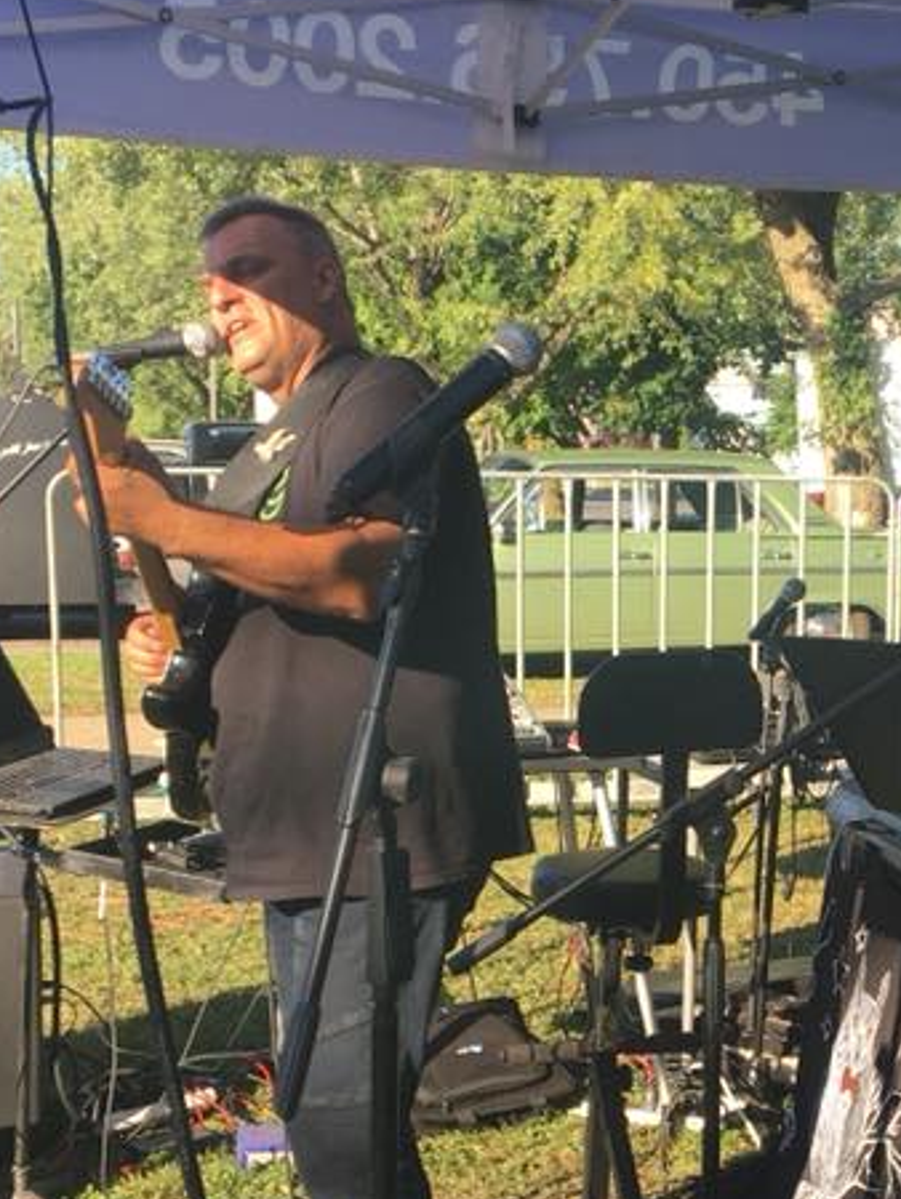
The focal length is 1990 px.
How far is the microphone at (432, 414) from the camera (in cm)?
227.3
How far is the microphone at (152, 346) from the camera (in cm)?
310.0
